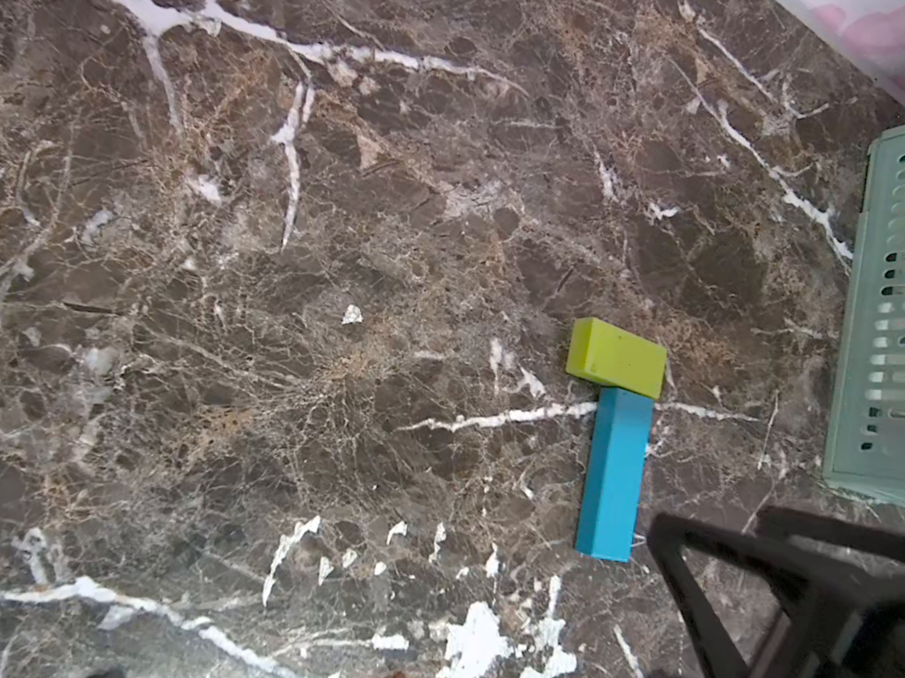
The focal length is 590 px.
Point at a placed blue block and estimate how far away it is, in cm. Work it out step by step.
Pixel: (628, 410)
Edge pixels: (601, 557), (629, 392)
Apparent size = √((629 − 601)² + (557 − 392)²) = 167 px
Actual size ≈ 8.9 cm
Depth = focal length × actual size / apparent size = 590 × 8.9 / 167 = 31.4 cm
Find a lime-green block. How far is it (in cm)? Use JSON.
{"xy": [610, 359], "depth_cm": 33.2}
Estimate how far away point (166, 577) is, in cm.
24.9
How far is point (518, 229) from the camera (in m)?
0.32
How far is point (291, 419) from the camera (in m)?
0.27
